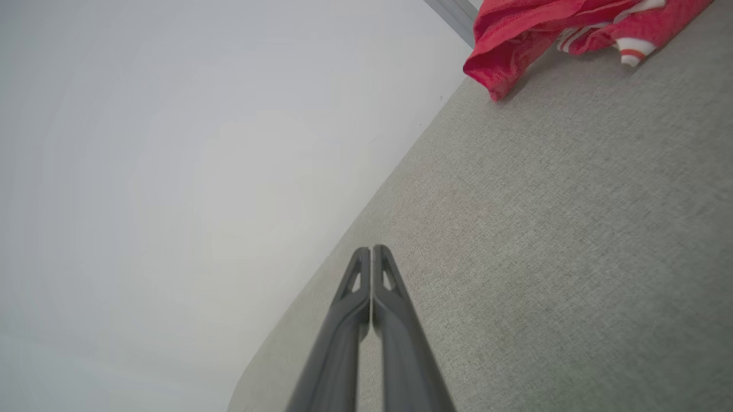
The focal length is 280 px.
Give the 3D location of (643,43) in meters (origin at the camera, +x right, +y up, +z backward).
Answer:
(0.173, 0.102, -0.165)

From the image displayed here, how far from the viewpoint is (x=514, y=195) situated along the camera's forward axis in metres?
0.21

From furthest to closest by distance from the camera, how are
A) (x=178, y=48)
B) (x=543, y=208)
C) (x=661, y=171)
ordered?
(x=178, y=48), (x=543, y=208), (x=661, y=171)

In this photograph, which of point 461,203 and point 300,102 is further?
point 300,102

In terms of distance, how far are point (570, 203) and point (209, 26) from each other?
55.1cm

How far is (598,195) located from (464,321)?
0.376 feet

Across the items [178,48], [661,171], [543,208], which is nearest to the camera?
[661,171]

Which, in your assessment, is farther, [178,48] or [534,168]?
[178,48]

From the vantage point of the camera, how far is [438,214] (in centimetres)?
27.1

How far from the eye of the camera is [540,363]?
0.15 metres

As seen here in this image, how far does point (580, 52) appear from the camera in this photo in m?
0.21

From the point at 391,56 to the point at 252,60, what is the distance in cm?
24.6

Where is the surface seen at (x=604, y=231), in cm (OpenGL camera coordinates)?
(13.0, -1.3, -15.0)

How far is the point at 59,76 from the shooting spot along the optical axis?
41.0cm

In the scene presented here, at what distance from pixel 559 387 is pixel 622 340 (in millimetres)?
38

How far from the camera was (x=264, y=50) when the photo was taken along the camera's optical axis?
1.551 feet

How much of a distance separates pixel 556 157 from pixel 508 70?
10.1 centimetres

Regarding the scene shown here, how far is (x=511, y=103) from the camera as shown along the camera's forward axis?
0.27 m

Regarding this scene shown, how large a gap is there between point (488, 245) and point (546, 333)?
0.07 meters

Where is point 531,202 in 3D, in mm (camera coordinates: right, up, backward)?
(115, 3, -194)

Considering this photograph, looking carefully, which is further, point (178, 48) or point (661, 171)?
point (178, 48)

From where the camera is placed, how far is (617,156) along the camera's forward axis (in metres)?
0.16

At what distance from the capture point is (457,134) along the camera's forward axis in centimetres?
31.7
